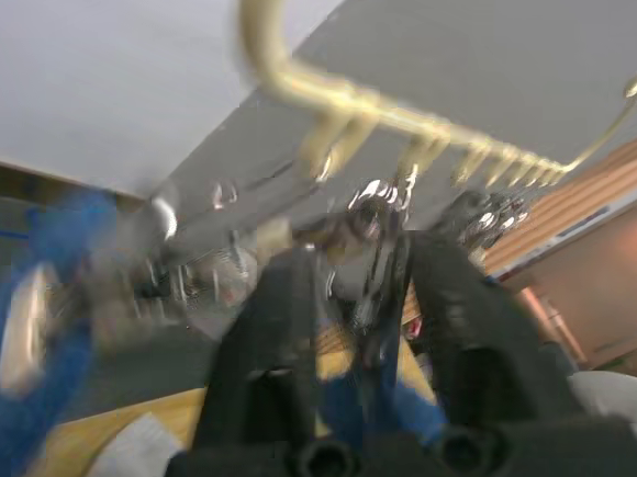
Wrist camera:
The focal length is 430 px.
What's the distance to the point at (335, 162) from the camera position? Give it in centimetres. 9.7 centimetres
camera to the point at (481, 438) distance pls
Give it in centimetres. 5.1 centimetres
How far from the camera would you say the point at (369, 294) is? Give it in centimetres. 11.4 centimetres
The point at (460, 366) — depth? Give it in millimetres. 68 millimetres
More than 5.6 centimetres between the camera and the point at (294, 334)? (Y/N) Y
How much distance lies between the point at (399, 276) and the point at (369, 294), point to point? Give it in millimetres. 14 millimetres
